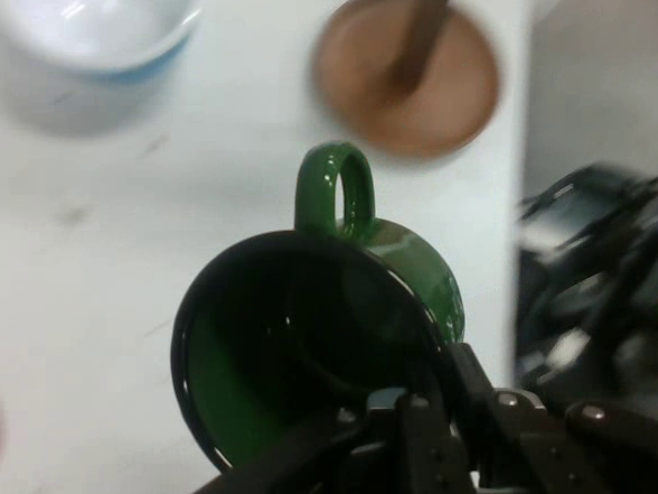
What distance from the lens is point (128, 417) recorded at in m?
0.471

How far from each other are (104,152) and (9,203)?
0.077m

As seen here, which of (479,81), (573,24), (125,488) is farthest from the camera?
(573,24)

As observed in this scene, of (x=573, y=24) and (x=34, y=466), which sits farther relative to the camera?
(x=573, y=24)

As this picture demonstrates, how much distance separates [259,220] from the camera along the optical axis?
0.509 metres

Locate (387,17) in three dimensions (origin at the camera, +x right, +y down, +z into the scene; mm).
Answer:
(48, -187, 553)

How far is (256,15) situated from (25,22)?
0.173 m

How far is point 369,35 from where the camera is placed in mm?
546

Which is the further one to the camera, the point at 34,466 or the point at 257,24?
the point at 257,24

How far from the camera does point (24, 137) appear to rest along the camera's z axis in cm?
51.6

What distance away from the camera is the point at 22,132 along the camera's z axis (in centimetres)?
51.7

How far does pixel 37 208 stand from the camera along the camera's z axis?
503 millimetres

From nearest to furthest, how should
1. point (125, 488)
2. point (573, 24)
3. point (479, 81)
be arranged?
point (125, 488) < point (479, 81) < point (573, 24)

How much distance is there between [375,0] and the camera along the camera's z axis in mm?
556

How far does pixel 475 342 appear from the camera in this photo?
0.493 meters

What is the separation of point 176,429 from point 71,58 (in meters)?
0.266

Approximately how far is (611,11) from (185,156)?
1103mm

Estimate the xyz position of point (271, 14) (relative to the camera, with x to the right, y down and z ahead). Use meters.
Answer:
(-0.047, -0.189, 0.553)

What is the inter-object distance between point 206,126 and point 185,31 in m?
0.072

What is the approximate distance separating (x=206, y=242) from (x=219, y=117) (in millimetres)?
101

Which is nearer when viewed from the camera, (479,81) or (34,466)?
(34,466)

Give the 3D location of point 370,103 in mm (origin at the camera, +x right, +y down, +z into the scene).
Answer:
(33, -112, 529)

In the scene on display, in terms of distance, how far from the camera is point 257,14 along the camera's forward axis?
21.75 inches
